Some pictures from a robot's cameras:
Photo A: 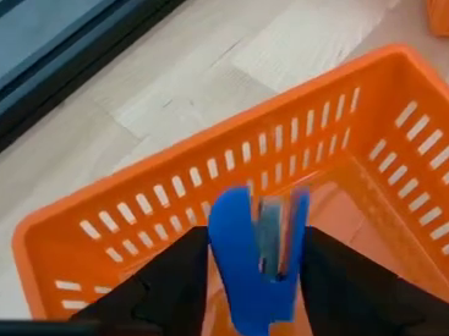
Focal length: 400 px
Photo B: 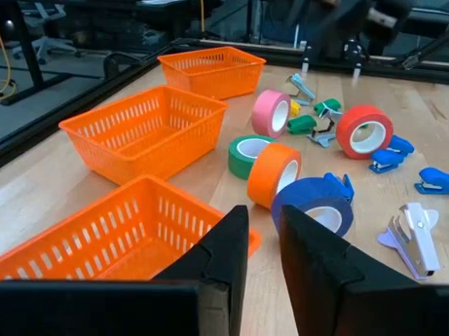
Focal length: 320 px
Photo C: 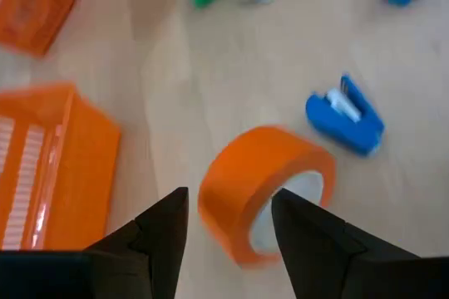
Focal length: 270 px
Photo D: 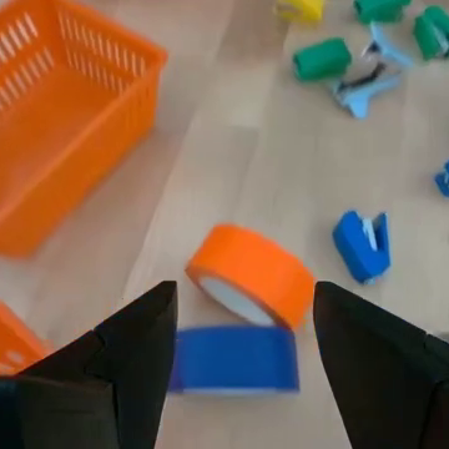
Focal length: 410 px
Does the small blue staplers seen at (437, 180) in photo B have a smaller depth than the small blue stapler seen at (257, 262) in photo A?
no
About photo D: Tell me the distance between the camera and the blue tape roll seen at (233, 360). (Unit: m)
roughly 0.158 m
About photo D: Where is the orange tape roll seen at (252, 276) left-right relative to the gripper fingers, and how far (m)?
right by 0.009 m
